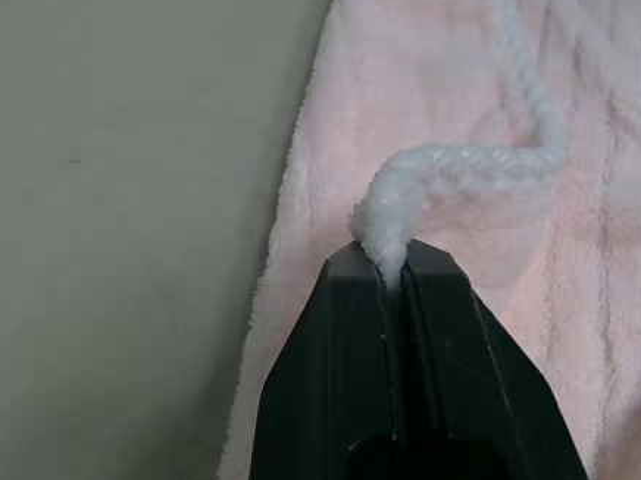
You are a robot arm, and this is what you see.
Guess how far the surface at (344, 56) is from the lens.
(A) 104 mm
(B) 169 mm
B
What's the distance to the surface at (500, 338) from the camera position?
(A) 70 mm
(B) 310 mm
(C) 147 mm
A
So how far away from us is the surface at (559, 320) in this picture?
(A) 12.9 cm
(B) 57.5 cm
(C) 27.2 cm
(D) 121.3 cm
A
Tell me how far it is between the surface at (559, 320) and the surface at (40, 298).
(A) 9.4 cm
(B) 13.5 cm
B
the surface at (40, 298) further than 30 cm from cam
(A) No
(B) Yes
A
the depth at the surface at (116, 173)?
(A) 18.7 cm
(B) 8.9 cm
A
